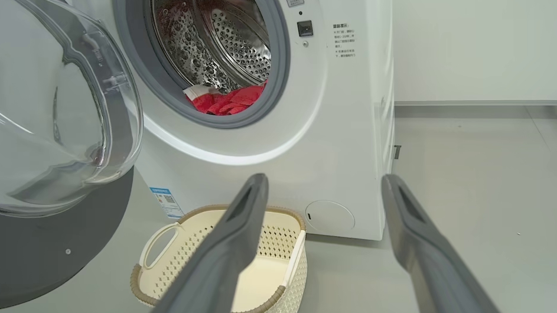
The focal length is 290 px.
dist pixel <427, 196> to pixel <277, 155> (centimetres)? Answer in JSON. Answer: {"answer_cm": 42.5}
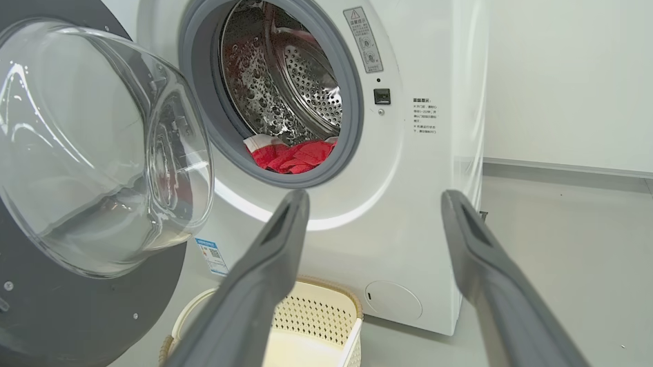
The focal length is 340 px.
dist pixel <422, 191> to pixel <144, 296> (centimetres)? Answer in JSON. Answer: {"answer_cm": 36.6}
